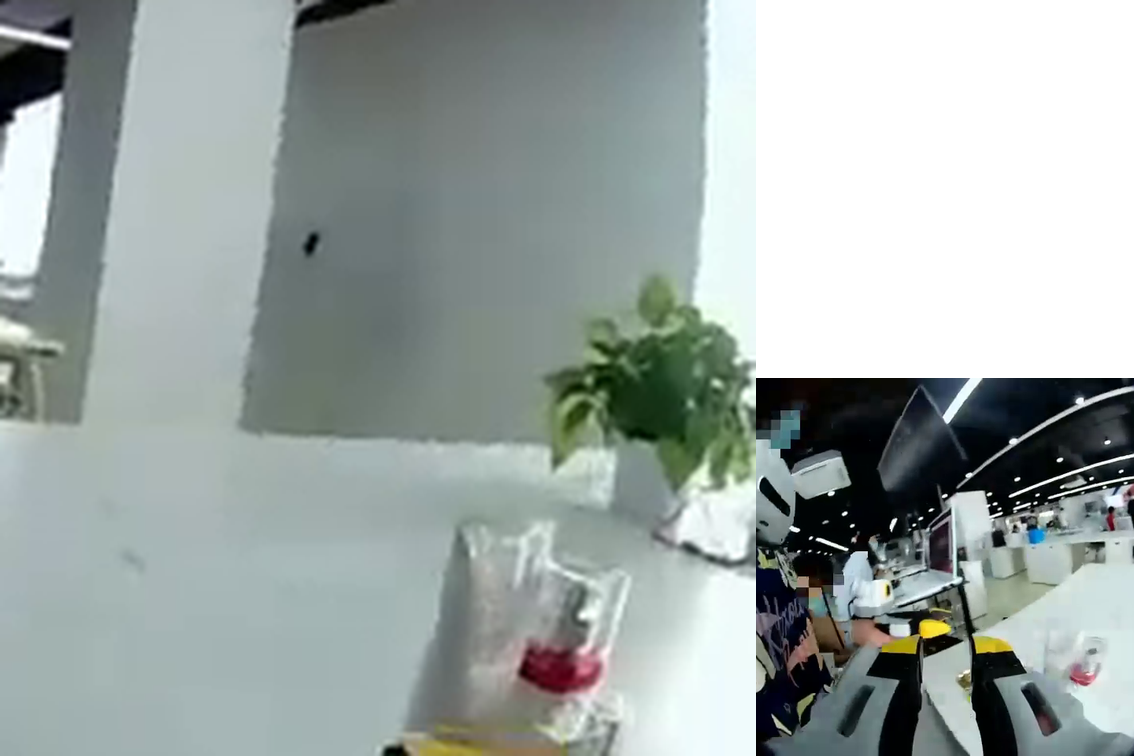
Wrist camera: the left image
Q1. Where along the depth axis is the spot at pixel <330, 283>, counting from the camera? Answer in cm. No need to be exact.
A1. 361cm

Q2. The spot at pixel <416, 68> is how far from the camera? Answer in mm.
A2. 3369mm

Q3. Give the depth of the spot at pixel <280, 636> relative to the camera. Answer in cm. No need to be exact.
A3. 60cm

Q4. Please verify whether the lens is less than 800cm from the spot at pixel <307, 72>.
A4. Yes

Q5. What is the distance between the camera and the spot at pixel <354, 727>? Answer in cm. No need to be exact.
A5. 48cm

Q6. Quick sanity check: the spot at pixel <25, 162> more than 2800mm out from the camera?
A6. Yes

